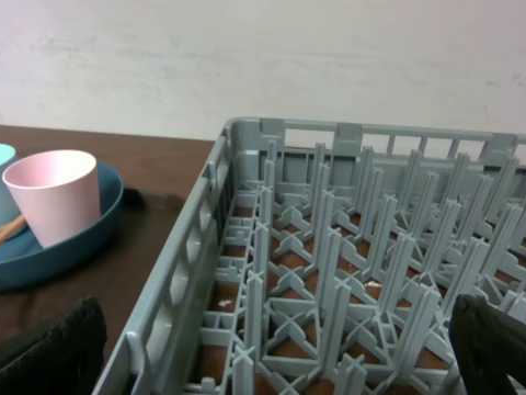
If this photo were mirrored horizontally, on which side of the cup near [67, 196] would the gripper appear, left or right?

left

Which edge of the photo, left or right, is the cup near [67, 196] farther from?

right

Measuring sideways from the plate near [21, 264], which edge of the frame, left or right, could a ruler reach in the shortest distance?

left

